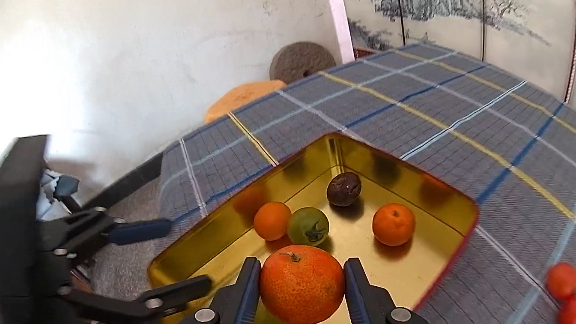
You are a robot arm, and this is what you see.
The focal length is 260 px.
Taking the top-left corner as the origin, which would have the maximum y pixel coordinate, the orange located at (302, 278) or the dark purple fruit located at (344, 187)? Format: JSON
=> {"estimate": "the orange"}
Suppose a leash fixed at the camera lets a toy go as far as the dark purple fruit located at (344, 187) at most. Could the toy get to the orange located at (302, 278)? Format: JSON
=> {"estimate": "yes"}
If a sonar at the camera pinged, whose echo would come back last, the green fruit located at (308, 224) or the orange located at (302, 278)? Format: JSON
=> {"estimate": "the green fruit"}
